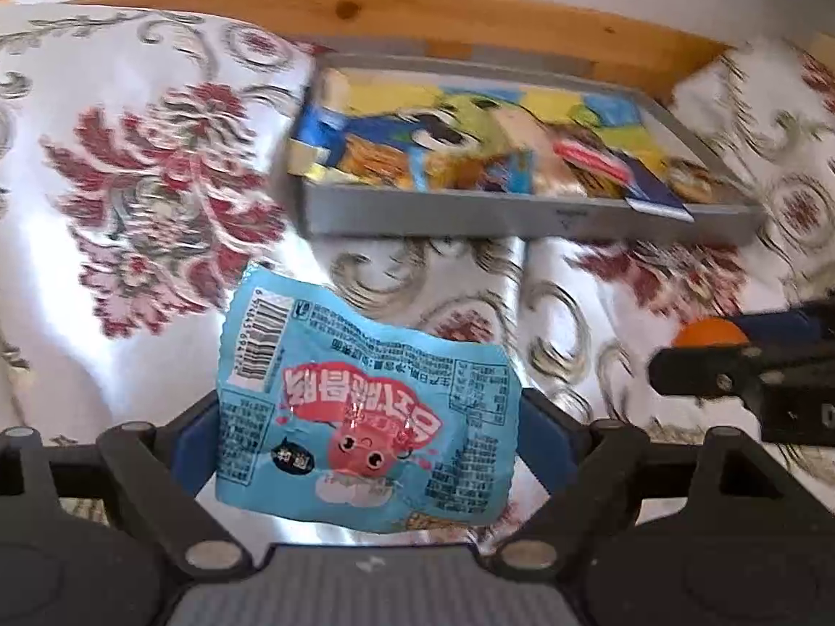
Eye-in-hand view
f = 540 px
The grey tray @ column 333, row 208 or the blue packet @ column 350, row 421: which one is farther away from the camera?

the grey tray

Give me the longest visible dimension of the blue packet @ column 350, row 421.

about 8.2 centimeters

